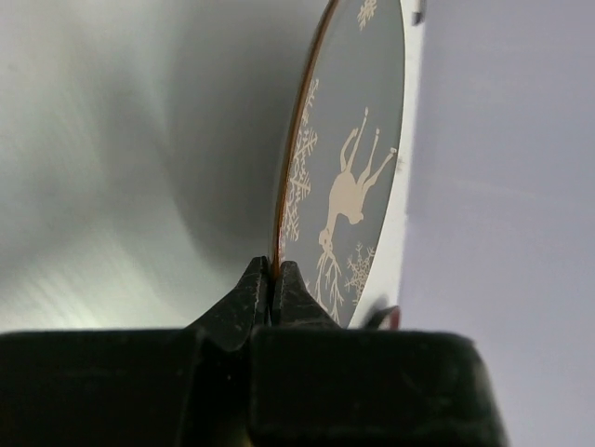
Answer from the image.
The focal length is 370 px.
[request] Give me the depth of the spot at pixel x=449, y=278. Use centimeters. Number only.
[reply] 65.0
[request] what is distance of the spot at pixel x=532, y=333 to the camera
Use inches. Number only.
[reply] 24.4
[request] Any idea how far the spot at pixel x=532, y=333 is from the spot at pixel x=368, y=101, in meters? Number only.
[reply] 0.611
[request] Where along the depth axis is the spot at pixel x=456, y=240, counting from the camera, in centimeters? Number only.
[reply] 59.7
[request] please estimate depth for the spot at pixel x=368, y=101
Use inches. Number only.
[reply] 8.2
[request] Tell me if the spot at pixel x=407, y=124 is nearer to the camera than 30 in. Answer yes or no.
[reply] yes
